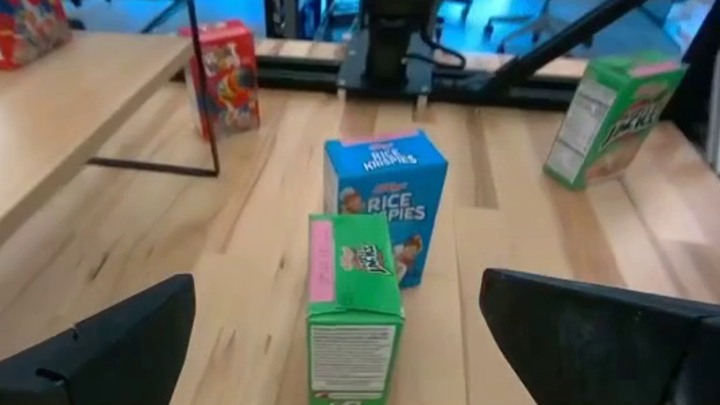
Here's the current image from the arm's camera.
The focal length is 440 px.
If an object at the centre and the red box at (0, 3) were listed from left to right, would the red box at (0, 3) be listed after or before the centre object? before
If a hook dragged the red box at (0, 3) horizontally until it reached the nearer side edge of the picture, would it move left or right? left
